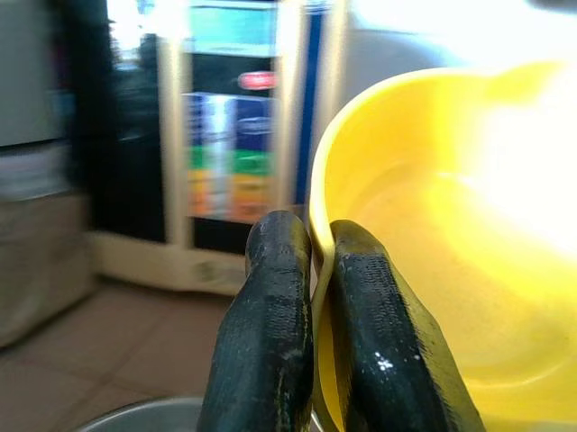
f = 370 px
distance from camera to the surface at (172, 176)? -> Roughly 30.1 cm.
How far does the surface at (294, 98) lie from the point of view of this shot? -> Maybe 26.9 cm.
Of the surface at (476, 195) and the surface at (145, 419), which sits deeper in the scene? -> Probably the surface at (145, 419).
